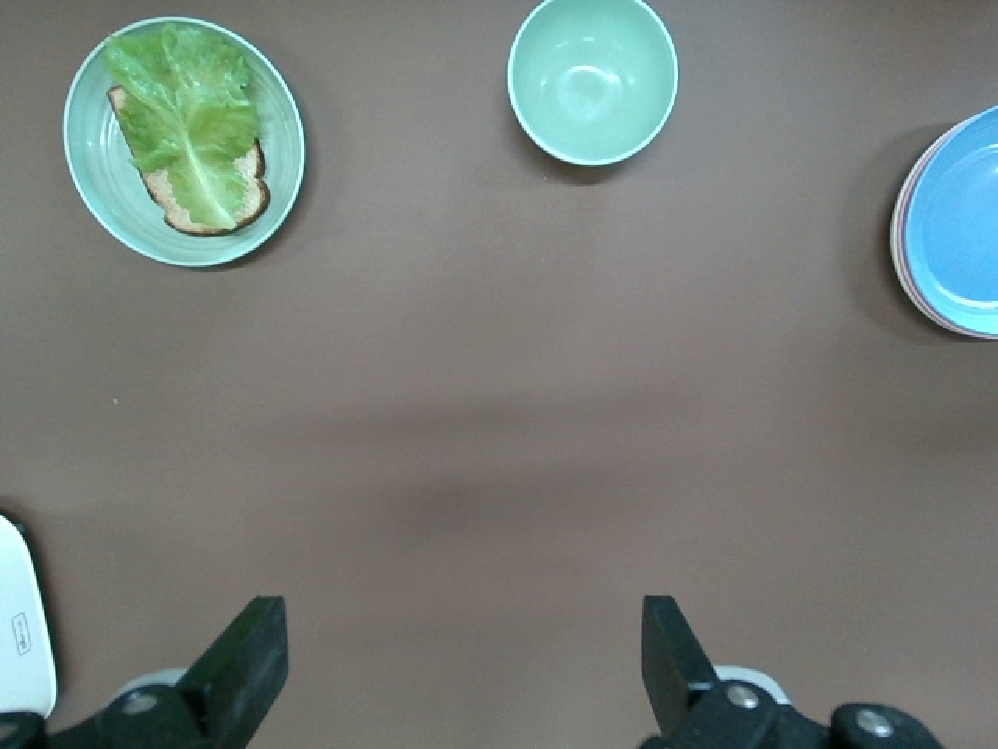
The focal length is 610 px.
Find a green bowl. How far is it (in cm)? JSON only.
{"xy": [594, 66], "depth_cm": 50.5}
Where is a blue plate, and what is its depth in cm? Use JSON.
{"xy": [951, 222], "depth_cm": 53.7}
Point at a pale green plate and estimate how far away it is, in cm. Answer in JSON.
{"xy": [109, 183], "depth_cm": 51.9}
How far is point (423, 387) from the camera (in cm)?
56.4
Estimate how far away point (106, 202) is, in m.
0.518
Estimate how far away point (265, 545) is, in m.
0.588
